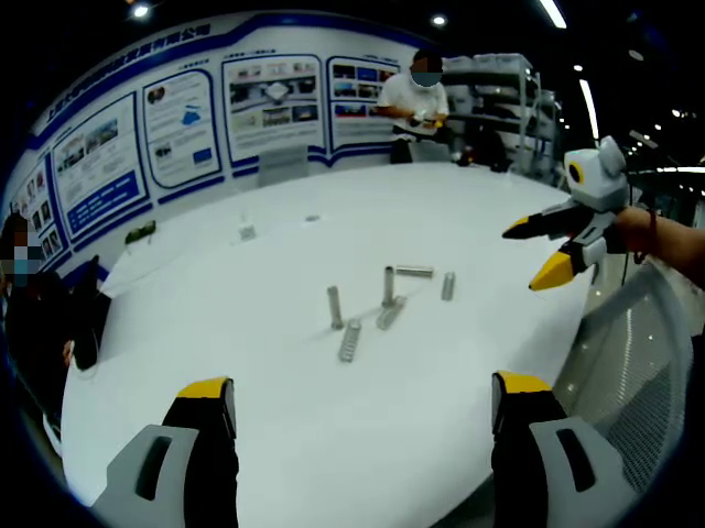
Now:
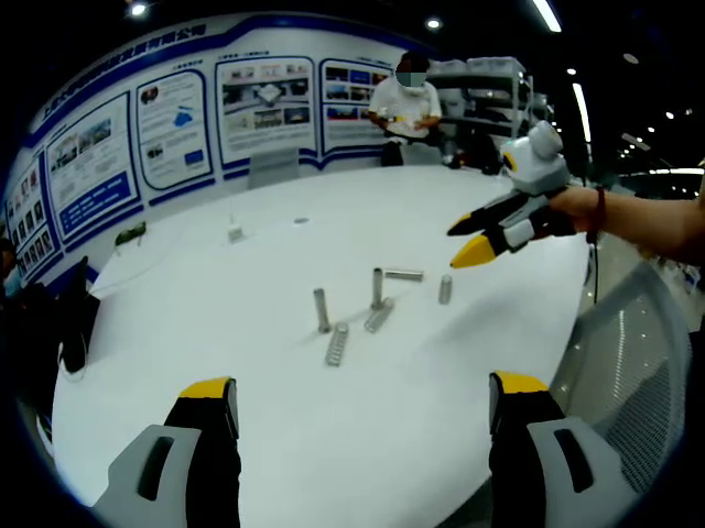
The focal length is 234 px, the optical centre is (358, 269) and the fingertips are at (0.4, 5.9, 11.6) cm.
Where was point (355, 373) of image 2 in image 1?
[366, 369]
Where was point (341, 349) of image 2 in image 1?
[354, 345]
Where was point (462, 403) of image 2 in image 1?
[467, 399]
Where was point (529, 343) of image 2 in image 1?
[533, 341]
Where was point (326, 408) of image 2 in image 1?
[337, 403]
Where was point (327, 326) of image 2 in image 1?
[340, 322]
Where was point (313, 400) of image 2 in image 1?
[325, 396]
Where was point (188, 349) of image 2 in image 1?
[196, 346]
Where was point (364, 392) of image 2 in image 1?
[374, 387]
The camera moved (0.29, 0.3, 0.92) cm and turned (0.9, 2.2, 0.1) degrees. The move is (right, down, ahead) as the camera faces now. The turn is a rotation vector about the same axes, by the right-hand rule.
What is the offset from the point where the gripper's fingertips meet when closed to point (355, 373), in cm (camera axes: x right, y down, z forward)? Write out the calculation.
Match in image 1: (366, 369)
Lens distortion: small
Corrected for the turn = (366, 369) rotated by (-0.9, -2.2, -0.1) degrees = (357, 373)
Parallax in x = 357 - 355 = 2 px, too small to triangulate
Estimated depth: about 22.3 cm
Right of the camera: about -0.3 cm
Down from the camera: about 10.7 cm
From the fingertips = (right, down, depth) - fingertips = (-0.3, 10.7, 22.3) - (0.4, 5.9, 11.6) = (-0.7, 4.8, 10.7) cm
Between the fingers? no
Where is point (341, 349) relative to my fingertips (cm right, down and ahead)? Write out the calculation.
Match in image 1: (354, 345)
Lens distortion: small
Corrected for the turn = (354, 345) rotated by (-0.9, -2.2, -0.1) degrees = (345, 349)
Parallax in x = 345 - 341 = 4 px, too small to triangulate
Estimated depth: about 24.8 cm
Right of the camera: about -1.9 cm
Down from the camera: about 8.9 cm
From the fingertips = (right, down, depth) - fingertips = (-1.9, 8.9, 24.8) - (0.4, 5.9, 11.6) = (-2.3, 3.0, 13.2) cm
Between the fingers? no
